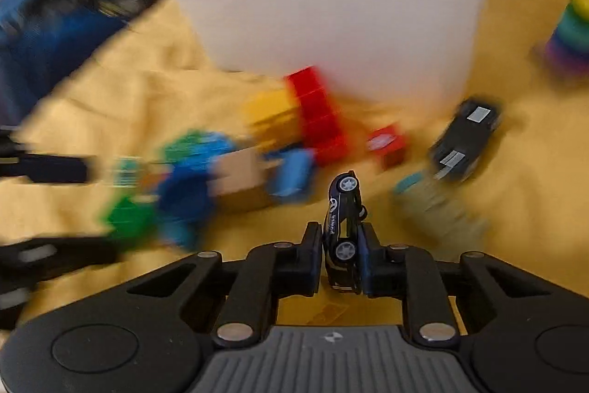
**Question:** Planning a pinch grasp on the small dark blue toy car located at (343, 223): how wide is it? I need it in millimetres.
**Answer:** about 14 millimetres

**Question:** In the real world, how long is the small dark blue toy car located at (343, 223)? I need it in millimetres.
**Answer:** about 48 millimetres

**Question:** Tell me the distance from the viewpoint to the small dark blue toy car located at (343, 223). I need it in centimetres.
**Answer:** about 13 centimetres

